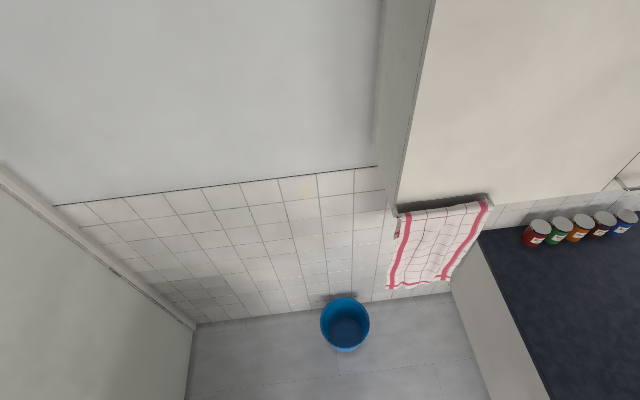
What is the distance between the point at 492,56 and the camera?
593mm

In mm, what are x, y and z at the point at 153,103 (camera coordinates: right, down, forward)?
(-501, -290, 976)

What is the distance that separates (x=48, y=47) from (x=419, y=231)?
1100mm

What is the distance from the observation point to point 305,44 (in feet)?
2.898

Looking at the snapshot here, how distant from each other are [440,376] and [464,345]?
0.925 feet

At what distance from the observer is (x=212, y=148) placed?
1139mm

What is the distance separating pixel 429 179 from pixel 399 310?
1.851 meters

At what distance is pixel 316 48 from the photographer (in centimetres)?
89.5

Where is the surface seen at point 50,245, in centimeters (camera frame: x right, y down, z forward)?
(-104.9, 17.7, 126.5)

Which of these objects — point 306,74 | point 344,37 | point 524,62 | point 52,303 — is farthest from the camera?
point 52,303

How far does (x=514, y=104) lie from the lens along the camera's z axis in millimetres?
687

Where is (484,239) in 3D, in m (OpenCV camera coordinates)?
(0.888, 0.213, 1.754)

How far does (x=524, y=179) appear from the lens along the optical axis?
901 millimetres

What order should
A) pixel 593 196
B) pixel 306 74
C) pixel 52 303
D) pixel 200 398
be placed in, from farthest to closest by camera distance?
pixel 200 398 → pixel 593 196 → pixel 52 303 → pixel 306 74

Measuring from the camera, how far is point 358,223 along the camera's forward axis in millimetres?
1609

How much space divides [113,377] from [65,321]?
1.392ft

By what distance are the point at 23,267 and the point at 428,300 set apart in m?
2.362

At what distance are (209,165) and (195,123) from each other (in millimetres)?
194

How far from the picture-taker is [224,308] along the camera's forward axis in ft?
7.556

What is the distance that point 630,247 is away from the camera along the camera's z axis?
1.670 metres

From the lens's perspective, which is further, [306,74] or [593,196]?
[593,196]

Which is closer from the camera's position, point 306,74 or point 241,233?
point 306,74

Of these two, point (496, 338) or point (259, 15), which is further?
point (496, 338)
